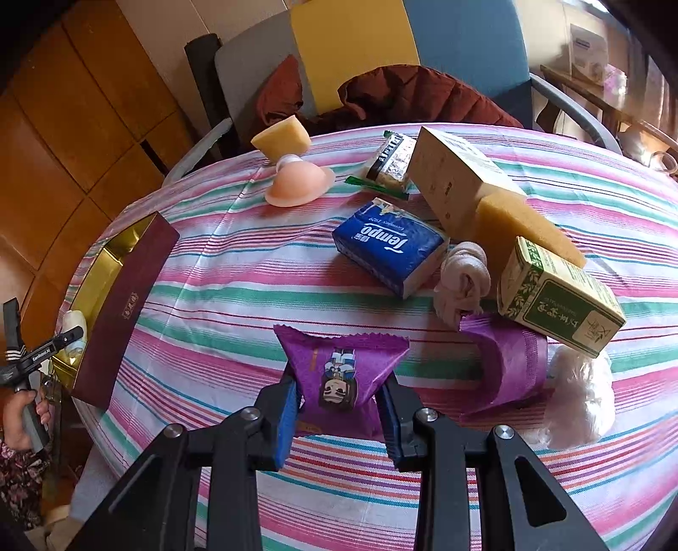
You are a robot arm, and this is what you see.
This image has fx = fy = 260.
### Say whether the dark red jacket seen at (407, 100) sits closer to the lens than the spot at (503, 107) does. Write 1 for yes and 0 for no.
1

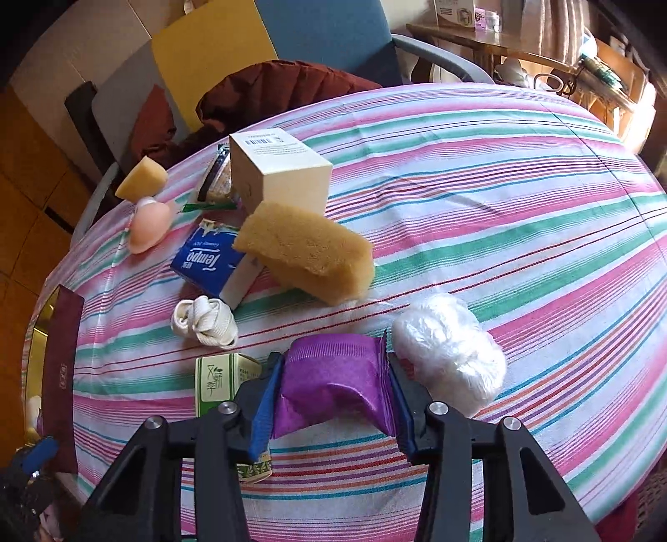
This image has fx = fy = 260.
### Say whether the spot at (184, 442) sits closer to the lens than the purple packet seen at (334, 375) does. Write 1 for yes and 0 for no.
1

